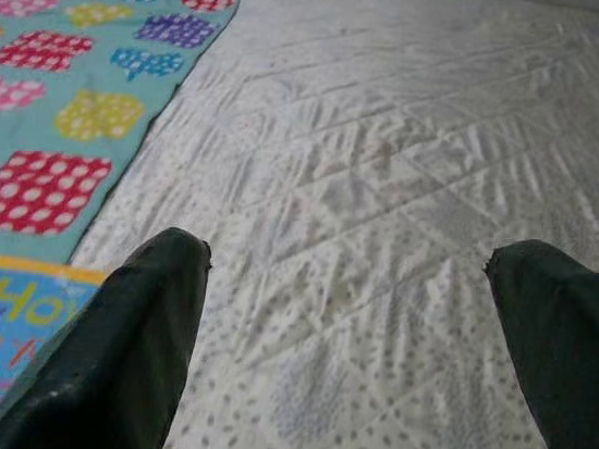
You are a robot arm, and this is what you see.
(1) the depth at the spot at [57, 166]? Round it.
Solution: around 23 in
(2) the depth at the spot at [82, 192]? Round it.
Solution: around 22 in
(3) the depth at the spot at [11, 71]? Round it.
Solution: around 29 in
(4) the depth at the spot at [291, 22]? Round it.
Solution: around 39 in
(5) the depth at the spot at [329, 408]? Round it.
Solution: around 15 in
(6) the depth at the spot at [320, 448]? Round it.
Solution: around 14 in
